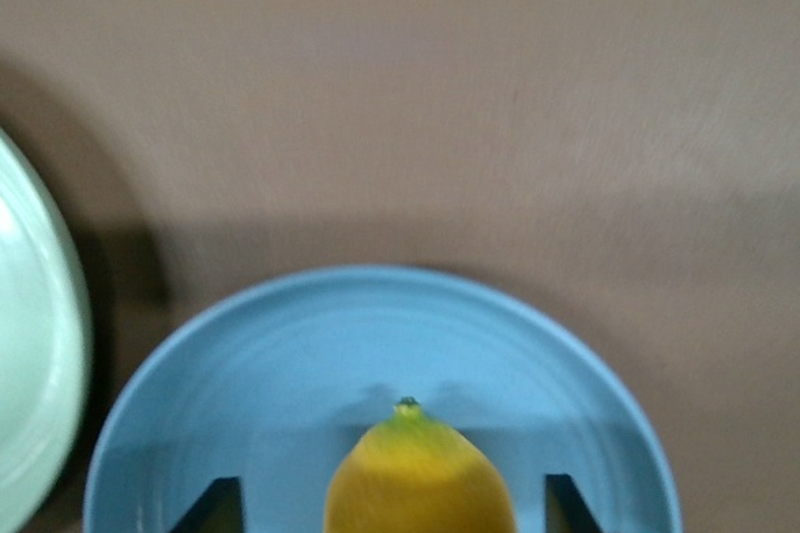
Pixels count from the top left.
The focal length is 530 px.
> Left of the end effector or right of it, where's the blue plate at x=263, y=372?
(1) left (2) right
1
> Which way should you move, and how far in each direction, so you point directly at the lemon?
Right by 0.8 centimeters, then down by 0.1 centimeters.
